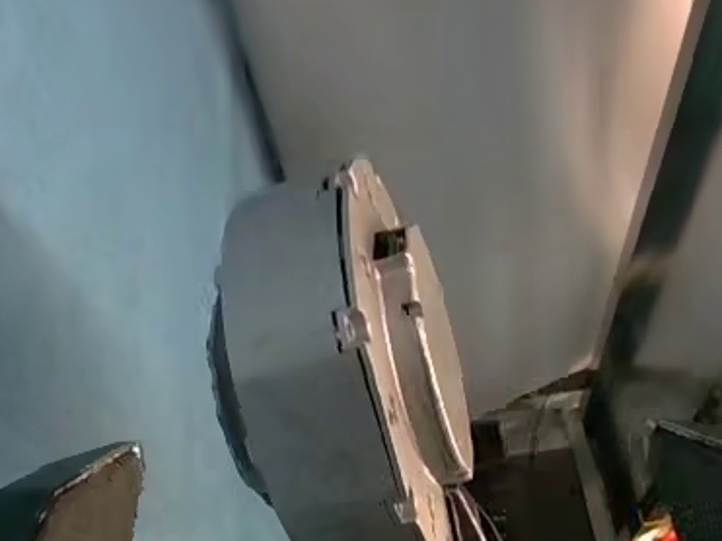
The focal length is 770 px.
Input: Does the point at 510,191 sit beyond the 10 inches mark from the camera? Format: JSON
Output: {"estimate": true}
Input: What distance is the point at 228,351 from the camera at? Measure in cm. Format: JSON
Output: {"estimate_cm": 10.4}
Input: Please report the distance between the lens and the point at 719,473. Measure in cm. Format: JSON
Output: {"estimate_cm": 8.8}
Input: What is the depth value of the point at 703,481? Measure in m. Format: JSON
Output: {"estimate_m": 0.092}
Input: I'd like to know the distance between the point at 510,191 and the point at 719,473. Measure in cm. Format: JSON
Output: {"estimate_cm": 79.0}
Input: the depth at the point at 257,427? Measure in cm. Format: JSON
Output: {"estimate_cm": 10.4}
